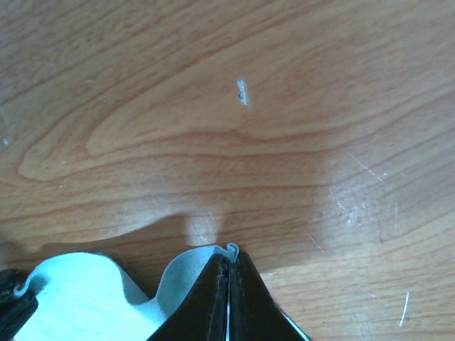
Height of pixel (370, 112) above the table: 0cm
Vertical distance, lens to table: 8cm
